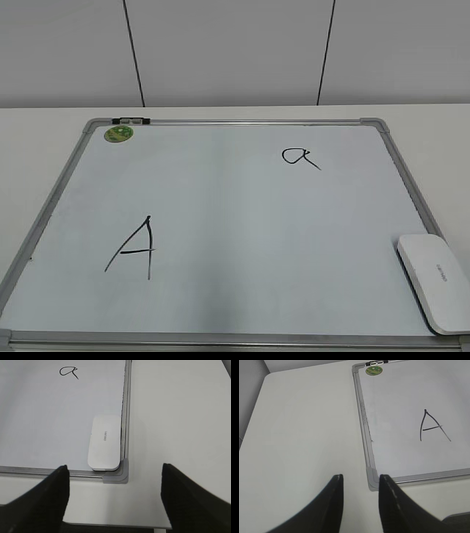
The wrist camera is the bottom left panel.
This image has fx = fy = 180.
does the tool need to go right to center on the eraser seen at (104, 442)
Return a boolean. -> false
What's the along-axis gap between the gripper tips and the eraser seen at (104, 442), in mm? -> The forward offset of the eraser seen at (104, 442) from the gripper's fingertips along the gripper's axis is 230mm.
